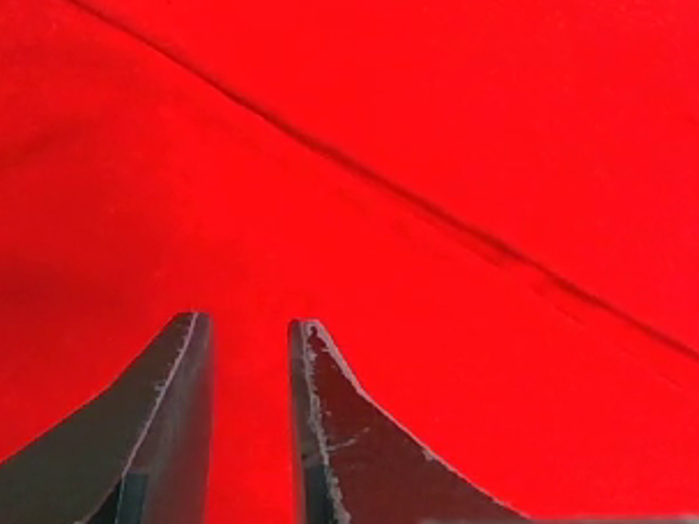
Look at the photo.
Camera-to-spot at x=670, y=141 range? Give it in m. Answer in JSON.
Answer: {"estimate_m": 0.274}
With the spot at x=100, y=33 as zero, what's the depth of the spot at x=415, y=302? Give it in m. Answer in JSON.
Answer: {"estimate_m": 0.053}
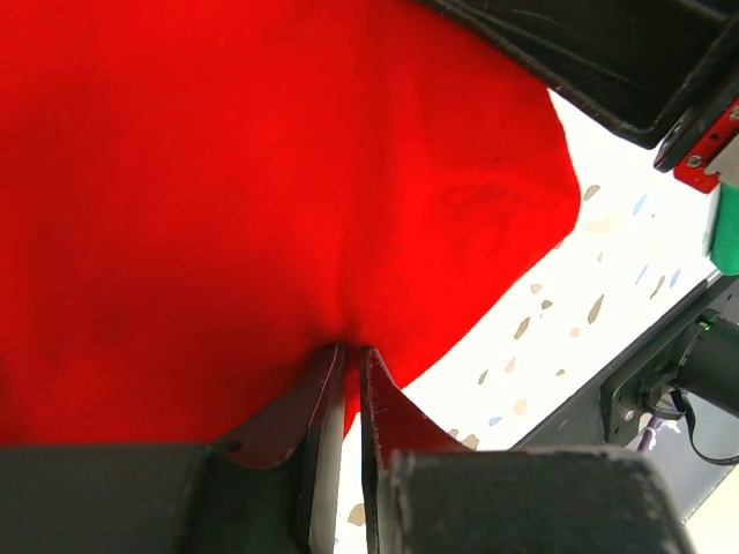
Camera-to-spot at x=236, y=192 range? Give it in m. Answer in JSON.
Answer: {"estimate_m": 0.123}
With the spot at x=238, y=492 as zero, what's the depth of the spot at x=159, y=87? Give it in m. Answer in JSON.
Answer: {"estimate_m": 0.071}
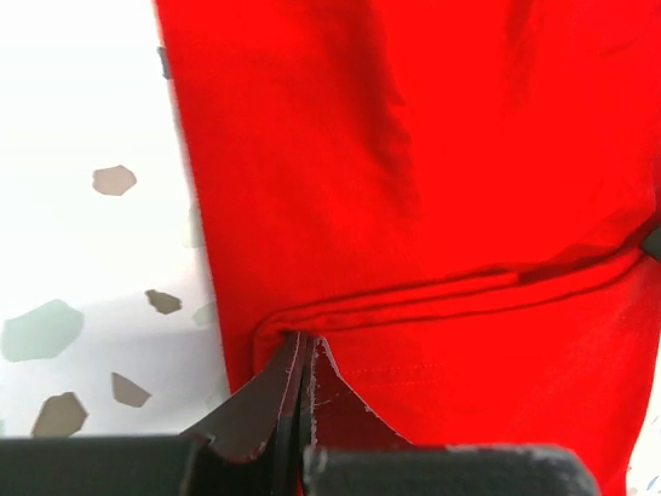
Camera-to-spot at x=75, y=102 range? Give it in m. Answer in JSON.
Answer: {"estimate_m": 0.111}
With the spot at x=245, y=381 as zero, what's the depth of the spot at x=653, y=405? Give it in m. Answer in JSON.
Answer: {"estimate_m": 0.154}
